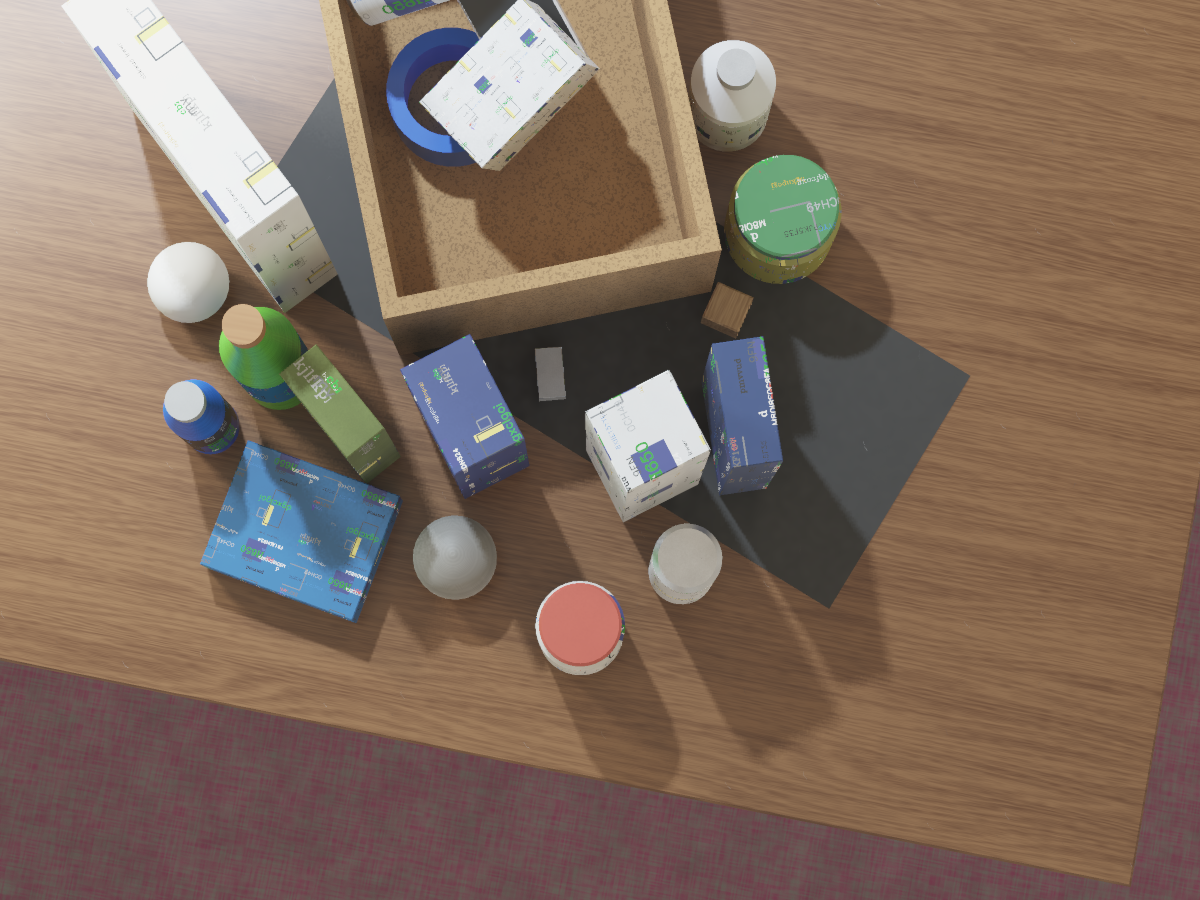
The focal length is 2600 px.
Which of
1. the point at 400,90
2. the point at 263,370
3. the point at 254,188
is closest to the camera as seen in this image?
the point at 254,188

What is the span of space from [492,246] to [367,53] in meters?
0.193

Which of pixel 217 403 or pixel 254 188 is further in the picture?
pixel 217 403

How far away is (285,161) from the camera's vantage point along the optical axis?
2139mm

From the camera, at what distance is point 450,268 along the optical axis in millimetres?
2126

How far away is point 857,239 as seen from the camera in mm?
2134

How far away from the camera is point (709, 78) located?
203.5 centimetres

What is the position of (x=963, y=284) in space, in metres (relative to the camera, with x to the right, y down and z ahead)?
(0.298, -0.136, 2.130)

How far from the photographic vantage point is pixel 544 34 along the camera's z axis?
1.990 meters

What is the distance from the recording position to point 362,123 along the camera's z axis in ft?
6.476

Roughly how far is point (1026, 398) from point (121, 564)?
74.7cm

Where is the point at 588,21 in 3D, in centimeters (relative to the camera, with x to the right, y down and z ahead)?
(-1.0, -35.5, 215.2)

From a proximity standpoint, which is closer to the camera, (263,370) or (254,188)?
(254,188)

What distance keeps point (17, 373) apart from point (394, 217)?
1.090ft

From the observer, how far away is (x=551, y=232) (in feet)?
6.988

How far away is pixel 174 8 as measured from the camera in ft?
7.073

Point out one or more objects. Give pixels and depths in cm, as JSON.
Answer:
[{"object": "jar", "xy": [782, 219], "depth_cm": 203.3}]

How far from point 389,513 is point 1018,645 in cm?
51.6
